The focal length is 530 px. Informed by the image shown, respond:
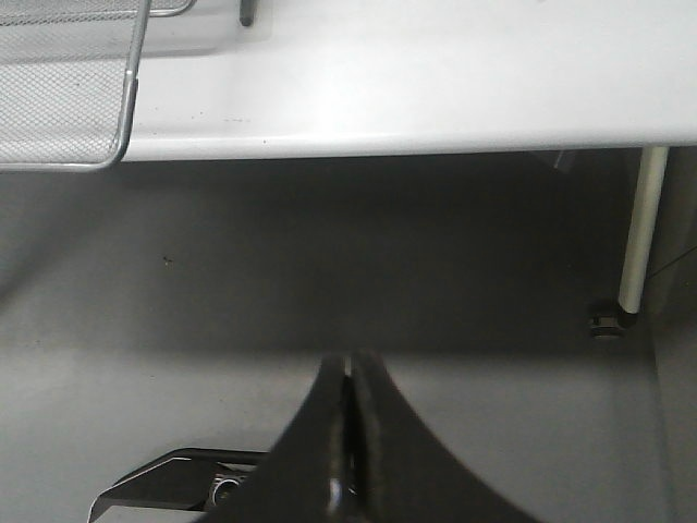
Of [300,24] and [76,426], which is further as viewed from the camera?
[76,426]

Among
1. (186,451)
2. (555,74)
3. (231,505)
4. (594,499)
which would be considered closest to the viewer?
(231,505)

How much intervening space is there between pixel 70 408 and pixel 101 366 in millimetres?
104

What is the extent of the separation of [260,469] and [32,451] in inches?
51.76

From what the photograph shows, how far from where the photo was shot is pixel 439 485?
0.067 m

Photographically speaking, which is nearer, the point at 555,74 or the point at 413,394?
the point at 555,74

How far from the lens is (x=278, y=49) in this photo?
1.472ft

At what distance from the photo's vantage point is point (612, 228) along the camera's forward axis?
3.636ft

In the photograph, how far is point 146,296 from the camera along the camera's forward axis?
1.218 metres

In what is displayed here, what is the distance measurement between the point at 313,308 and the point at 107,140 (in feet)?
2.495

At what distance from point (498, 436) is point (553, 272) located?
0.345m

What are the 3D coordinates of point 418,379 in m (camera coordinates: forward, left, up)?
(1.073, -0.147, -0.261)

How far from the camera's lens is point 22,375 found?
120.6 cm

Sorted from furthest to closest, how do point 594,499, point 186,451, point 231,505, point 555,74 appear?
1. point 186,451
2. point 594,499
3. point 555,74
4. point 231,505

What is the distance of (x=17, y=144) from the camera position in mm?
445

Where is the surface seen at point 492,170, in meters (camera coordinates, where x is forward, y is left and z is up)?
(1.155, -0.318, 0.169)

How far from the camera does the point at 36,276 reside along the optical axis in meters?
1.277

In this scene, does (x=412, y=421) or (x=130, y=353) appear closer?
(x=412, y=421)

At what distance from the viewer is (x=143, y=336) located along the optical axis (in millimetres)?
1191

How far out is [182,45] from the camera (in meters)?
0.460

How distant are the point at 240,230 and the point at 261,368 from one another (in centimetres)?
31.8

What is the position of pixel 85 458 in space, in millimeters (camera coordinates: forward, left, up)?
(1124, 539, -434)

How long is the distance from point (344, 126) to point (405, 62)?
7.4 cm
